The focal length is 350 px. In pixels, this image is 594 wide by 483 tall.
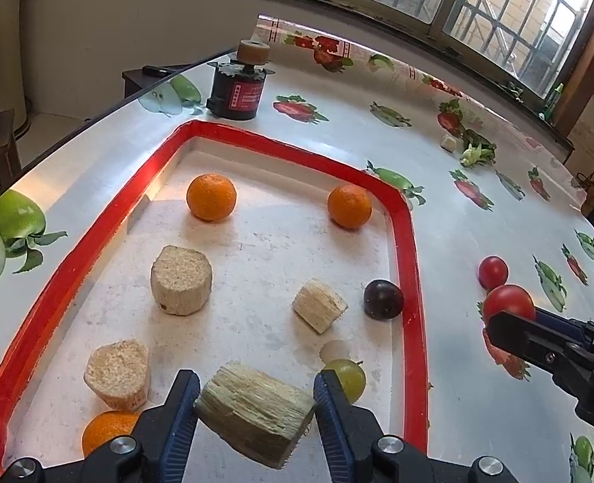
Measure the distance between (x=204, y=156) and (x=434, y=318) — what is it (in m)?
0.238

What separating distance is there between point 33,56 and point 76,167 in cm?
191.9

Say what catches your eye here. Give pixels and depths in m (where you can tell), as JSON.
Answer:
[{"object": "grape", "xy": [346, 378]}, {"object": "red-rimmed tray", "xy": [414, 281], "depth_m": 0.234}, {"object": "dark plum", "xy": [384, 301], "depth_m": 0.220}]

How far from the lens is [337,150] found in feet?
1.291

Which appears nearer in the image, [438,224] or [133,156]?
[133,156]

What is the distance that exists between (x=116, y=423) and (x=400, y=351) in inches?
7.02

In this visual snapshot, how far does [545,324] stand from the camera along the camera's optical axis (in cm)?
15.8

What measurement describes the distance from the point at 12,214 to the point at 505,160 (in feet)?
2.656

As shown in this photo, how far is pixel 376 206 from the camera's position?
312 mm

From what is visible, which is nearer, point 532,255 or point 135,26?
point 532,255

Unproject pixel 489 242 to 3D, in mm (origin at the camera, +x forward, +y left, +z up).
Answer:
(372, -232, 6)

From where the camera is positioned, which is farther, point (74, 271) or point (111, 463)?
point (74, 271)

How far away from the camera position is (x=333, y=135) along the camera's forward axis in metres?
0.420

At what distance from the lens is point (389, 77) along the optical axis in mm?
606

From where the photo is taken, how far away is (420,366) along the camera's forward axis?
0.185 m

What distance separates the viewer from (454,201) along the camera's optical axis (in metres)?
0.408

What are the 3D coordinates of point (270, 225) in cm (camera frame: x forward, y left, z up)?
(26.1, 2.0, 1.2)

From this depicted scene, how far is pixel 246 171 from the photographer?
0.301 metres
